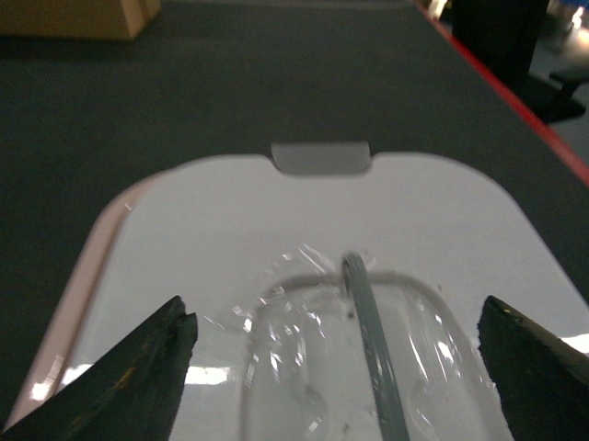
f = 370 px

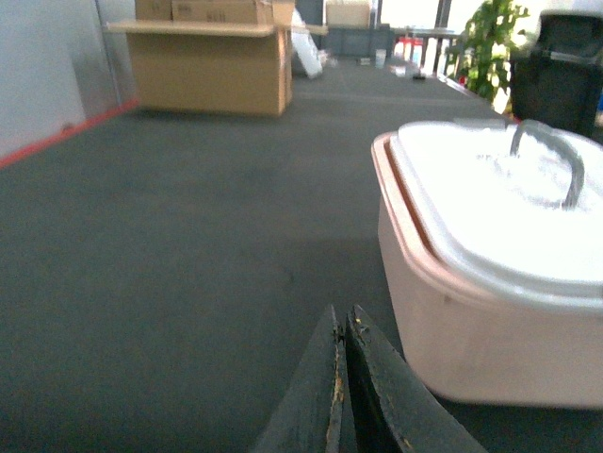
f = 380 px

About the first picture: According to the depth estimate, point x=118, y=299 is 6.8 inches from the camera.
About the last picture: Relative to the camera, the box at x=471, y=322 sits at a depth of 10.0 inches.
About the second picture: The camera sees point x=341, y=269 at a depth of 19.2 inches.
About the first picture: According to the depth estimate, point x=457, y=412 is 5.7 inches from the camera.
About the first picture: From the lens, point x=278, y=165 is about 9.6 inches away.
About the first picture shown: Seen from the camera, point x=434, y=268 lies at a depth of 7.6 inches.
